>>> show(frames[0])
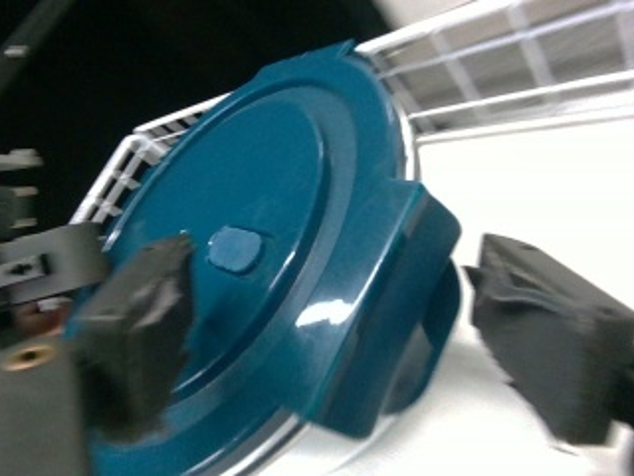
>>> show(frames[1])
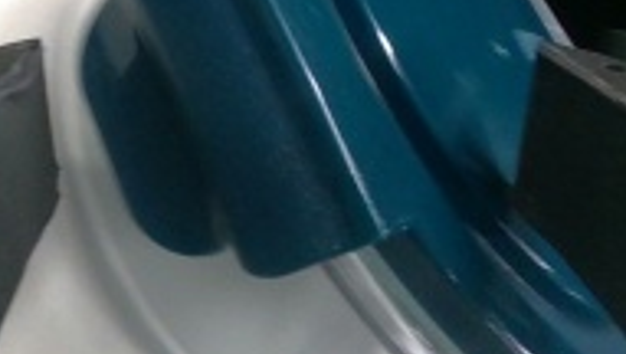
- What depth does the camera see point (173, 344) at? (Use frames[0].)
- Point (173, 344) has a depth from the camera of 8.4 cm.
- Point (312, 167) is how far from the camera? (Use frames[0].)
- The camera sees point (312, 167) at a depth of 15.0 cm.
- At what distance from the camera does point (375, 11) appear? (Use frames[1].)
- Relative to the camera, point (375, 11) sits at a depth of 15.0 cm.
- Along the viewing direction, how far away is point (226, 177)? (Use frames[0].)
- Point (226, 177) sits 19.6 cm from the camera.
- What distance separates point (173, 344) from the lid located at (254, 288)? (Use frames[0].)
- The distance separating point (173, 344) and the lid located at (254, 288) is roughly 4.1 cm.
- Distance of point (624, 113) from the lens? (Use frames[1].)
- Seen from the camera, point (624, 113) lies at a depth of 9.6 cm.
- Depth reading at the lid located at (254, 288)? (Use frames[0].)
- In camera coordinates, the lid located at (254, 288) has a depth of 12.3 cm.
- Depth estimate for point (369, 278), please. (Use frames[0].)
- The image puts point (369, 278) at a depth of 8.9 cm.
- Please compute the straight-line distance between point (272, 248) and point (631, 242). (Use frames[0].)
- The 3D distance between point (272, 248) and point (631, 242) comes to 25.6 cm.
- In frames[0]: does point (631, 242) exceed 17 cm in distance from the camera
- Yes
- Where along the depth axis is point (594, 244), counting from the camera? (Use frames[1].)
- The distance from the camera to point (594, 244) comes out to 10.3 cm.
